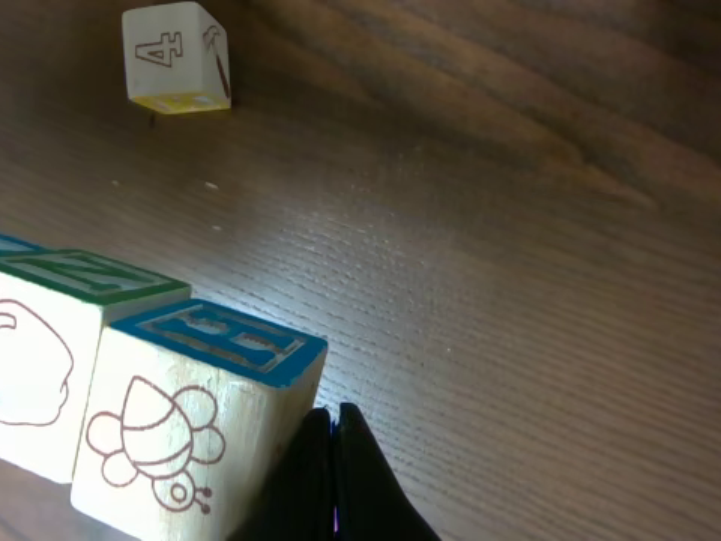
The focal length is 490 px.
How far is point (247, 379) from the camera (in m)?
0.077
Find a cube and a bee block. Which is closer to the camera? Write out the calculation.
Cube: at (174, 38), depth ≈ 16.5 cm
Bee block: at (209, 373), depth ≈ 7.7 cm
Depths: 7.7 < 16.5
Answer: bee block
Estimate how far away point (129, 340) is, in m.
0.081
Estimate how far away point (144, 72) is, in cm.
16.8
